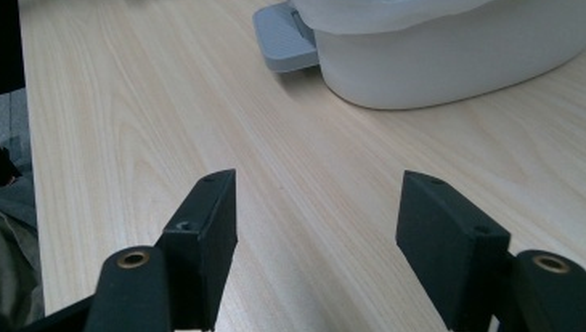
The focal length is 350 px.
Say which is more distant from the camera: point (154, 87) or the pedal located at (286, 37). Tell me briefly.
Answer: point (154, 87)
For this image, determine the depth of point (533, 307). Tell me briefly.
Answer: The camera is 6.0 centimetres from point (533, 307).
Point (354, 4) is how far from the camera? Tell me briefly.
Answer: The camera is 15.1 centimetres from point (354, 4).
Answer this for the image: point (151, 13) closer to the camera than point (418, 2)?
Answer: No
